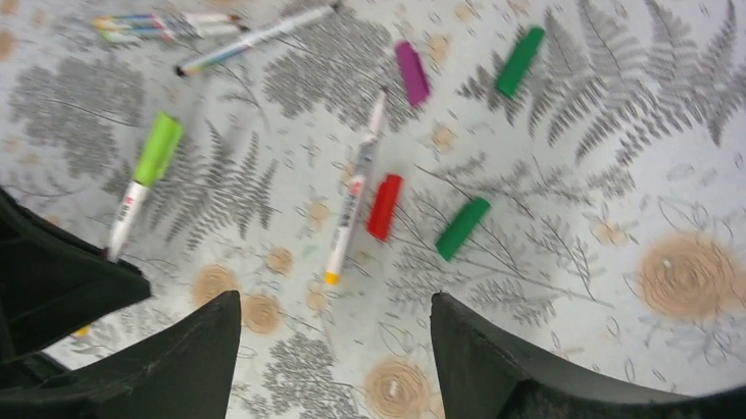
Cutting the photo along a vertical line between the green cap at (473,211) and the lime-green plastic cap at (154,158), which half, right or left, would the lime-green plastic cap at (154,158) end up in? left
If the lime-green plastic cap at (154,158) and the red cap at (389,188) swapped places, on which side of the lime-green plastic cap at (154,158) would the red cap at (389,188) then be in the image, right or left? left
